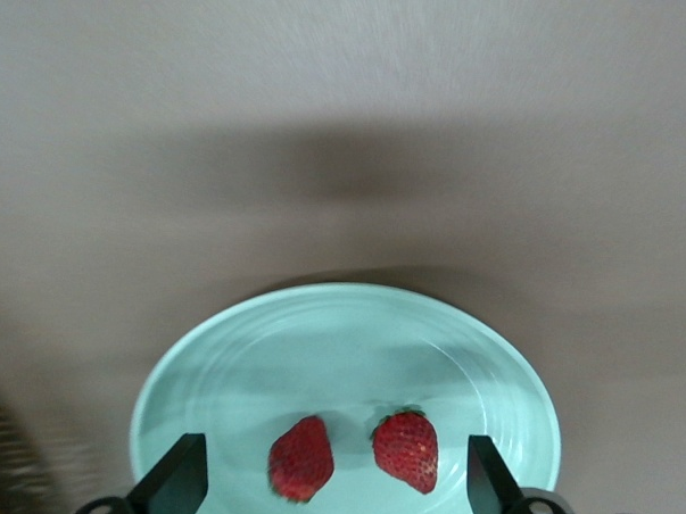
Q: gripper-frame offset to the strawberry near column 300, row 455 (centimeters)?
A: You'd move 2.0 cm to the left, 2.3 cm down and 3.7 cm forward.
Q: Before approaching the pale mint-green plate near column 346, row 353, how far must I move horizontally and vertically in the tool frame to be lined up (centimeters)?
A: The alignment correction needed for the pale mint-green plate near column 346, row 353 in gripper coordinates is 0.1 cm to the right and 2.4 cm up.
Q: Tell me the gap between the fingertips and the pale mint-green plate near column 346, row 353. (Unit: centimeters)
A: Distance is 4.8 cm.
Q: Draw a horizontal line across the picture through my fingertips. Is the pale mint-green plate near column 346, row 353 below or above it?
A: The pale mint-green plate near column 346, row 353 appears above the fingertips in the picture.
